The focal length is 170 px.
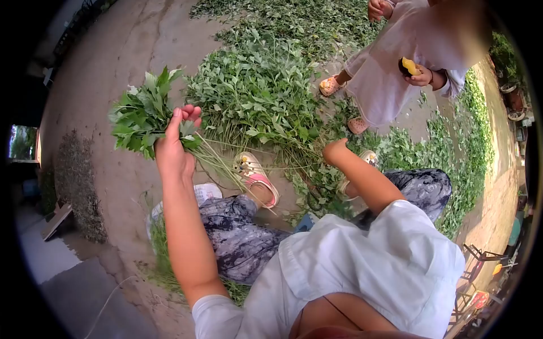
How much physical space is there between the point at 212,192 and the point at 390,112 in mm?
744

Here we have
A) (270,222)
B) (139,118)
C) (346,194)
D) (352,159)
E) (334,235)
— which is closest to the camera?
(139,118)

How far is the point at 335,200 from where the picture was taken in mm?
742

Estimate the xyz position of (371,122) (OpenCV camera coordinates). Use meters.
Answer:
(0.318, -0.143, 0.493)

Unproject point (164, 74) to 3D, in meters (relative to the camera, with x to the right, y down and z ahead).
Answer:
(-0.164, -0.135, 0.191)

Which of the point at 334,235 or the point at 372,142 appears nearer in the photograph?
the point at 334,235

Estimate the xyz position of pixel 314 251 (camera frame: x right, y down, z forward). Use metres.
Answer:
(0.060, 0.129, 0.234)

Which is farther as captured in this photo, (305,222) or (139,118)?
(305,222)

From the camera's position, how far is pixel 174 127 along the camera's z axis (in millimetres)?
212

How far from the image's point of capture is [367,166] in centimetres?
35.4

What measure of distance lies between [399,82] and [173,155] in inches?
19.81

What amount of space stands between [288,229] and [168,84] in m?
0.719

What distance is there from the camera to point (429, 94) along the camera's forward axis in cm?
70.8

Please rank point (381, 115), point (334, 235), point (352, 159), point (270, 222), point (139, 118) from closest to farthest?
point (139, 118), point (334, 235), point (352, 159), point (381, 115), point (270, 222)

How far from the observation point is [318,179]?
73.6cm

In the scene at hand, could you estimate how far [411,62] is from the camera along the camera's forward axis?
0.206m

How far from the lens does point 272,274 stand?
0.810 ft

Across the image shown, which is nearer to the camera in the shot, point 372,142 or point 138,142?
point 138,142

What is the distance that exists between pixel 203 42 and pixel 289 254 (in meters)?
1.061

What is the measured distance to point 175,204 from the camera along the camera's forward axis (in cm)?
21.6

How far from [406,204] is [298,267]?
0.757 ft

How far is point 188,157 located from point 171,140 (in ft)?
0.137

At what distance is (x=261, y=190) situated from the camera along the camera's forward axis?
2.075 ft
